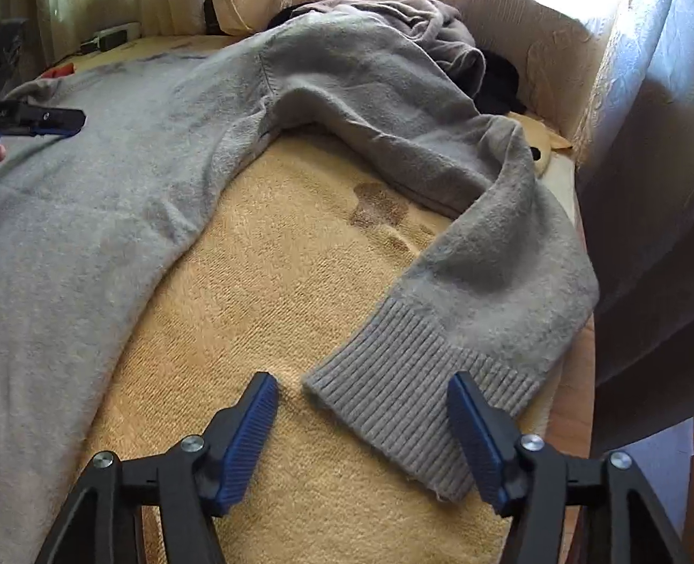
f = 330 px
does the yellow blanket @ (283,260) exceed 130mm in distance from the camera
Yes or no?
yes
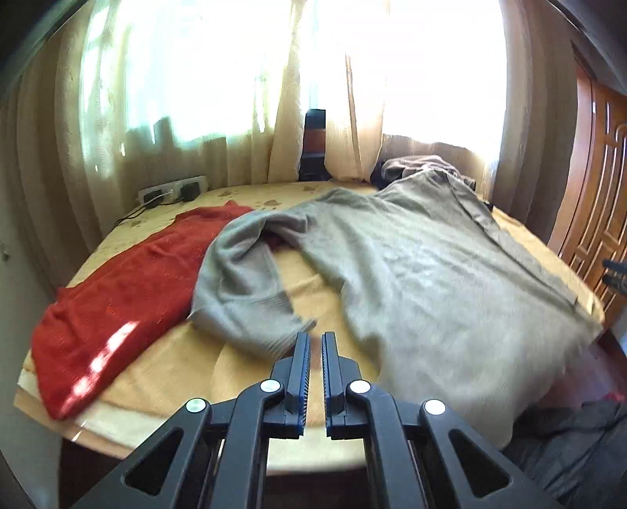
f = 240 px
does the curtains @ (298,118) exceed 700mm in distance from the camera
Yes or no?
no
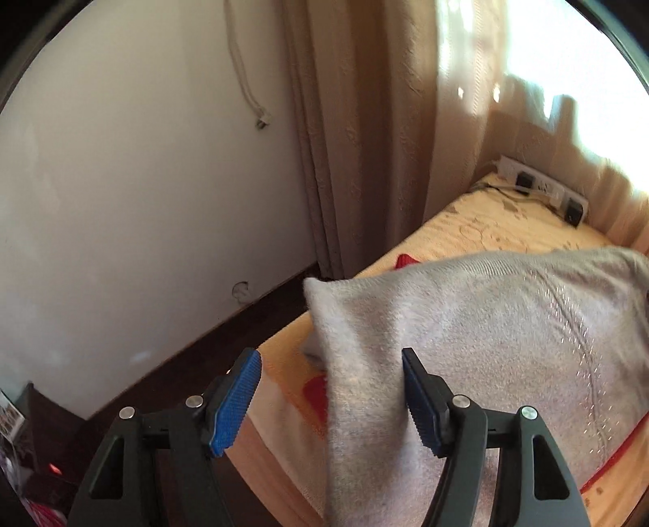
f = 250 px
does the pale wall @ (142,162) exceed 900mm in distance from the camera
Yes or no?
no
